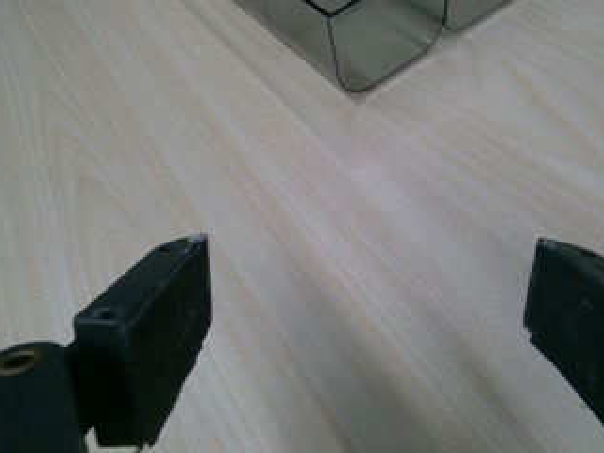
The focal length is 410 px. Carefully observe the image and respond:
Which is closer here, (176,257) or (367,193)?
(176,257)

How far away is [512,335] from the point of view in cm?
12.6

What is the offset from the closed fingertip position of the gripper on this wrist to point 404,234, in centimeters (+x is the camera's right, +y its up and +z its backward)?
(2.2, 0.3, -3.9)

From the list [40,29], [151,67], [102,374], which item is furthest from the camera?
[40,29]

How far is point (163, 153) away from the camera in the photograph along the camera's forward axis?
198 mm

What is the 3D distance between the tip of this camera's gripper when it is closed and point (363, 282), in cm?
3.7

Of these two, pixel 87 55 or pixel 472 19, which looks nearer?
pixel 472 19

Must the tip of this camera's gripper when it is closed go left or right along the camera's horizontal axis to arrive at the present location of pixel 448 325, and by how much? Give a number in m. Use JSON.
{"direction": "right", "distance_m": 0.032}

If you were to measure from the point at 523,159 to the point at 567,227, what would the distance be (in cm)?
3.2

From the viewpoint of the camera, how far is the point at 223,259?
16.2 cm

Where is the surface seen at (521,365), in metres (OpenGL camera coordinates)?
(0.067, -0.042, -0.121)

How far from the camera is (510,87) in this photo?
6.85 inches

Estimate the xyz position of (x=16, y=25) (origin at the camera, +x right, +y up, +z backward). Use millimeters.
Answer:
(-192, 136, -287)

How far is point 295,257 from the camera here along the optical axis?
0.512 ft

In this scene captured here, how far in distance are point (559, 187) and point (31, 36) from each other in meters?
0.320

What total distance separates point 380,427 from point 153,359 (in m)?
0.079

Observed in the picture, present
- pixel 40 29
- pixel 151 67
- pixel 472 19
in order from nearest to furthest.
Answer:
pixel 472 19 < pixel 151 67 < pixel 40 29

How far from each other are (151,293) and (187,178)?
0.123m

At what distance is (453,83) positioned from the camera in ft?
0.597

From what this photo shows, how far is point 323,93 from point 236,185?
62mm

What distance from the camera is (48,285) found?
0.174m

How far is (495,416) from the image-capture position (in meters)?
0.116

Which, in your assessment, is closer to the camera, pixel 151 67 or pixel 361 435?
pixel 361 435

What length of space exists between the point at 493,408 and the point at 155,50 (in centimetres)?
24.4

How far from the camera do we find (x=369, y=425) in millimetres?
122

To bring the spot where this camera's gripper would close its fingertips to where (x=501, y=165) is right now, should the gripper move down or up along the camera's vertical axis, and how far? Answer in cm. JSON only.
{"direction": "up", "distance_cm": 3.1}

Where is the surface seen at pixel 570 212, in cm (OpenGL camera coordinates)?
(9.7, 0.5, -14.1)
